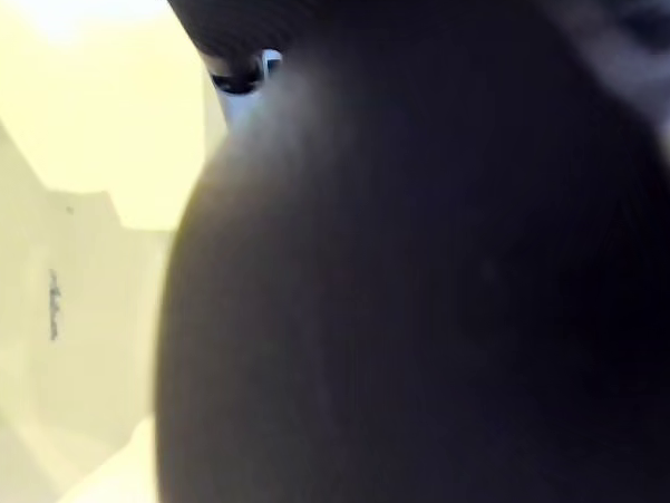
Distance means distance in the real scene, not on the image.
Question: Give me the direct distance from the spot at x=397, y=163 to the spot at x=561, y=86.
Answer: 1.4 in.

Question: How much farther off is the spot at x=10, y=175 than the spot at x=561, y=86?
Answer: 2.5 in.

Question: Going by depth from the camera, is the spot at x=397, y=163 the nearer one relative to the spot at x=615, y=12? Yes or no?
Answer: Yes.

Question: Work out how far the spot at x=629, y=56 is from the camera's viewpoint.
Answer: 3.7 in.

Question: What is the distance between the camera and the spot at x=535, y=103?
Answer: 2.6 in.

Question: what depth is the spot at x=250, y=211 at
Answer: 2.8 in.

